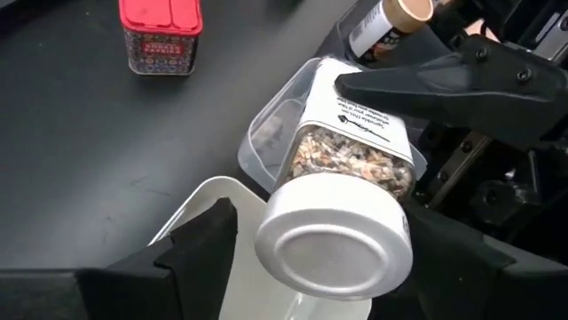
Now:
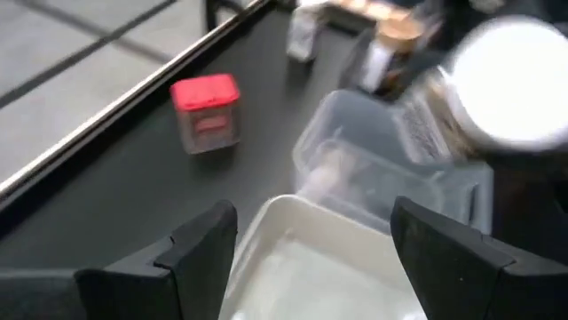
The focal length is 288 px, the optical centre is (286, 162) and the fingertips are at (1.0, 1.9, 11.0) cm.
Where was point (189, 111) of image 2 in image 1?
[136, 32]
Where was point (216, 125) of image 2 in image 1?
[169, 52]
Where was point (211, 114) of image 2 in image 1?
[164, 40]
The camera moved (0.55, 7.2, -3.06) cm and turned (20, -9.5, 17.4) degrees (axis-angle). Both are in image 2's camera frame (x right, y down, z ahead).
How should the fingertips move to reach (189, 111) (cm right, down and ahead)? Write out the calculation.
Same point in image 1: (136, 32)
Lens distortion: small
Corrected for the turn = (136, 32) rotated by (-20, 9.5, -17.4) degrees = (186, 180)
Shift in y = 180 − 111 = 69 px
Pixels from centre = 180 − 162 = 18 px
Depth = (focal length × move down − pixels from centre × move ahead) ÷ shift = (288 × 7.2 − 18 × (-3.06)) ÷ 69 = (2073.6 − (-55.08)) ÷ 69 = 2128.68 ÷ 69 = 30.9 cm
Right of the camera = (x − centre x) × depth ÷ focal length = (189 − 286) × 30.9 ÷ 288 = -10.4 cm
Down from the camera = (y − centre y) × depth ÷ focal length = (111 − 162) × 30.9 ÷ 288 = -5.5 cm
Offset = (right, down, depth) − fingertips = (-10.4, -5.5, 30.9) − (1.0, 1.9, 11.0) = (-11.4, -7.4, 19.9) cm
Would closing now pinch that exact spot? no
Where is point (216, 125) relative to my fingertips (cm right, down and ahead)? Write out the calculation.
Same point in image 1: (169, 52)
Lens distortion: small
Corrected for the turn = (169, 52) rotated by (-20, 9.5, -17.4) degrees = (215, 188)
Shift in y = 188 − 125 = 63 px
Pixels from centre = 188 − 162 = 26 px
Depth = (focal length × move down − pixels from centre × move ahead) ÷ shift = (288 × 7.2 − 26 × (-3.06)) ÷ 63 = (2073.6 − (-79.56)) ÷ 63 = 2153.16 ÷ 63 = 34.2 cm
Right of the camera = (x − centre x) × depth ÷ focal length = (216 − 286) × 34.2 ÷ 288 = -8.3 cm
Down from the camera = (y − centre y) × depth ÷ focal length = (125 − 162) × 34.2 ÷ 288 = -4.4 cm
Offset = (right, down, depth) − fingertips = (-8.3, -4.4, 34.2) − (1.0, 1.9, 11.0) = (-9.3, -6.3, 23.2) cm
Would closing now pinch that exact spot? no
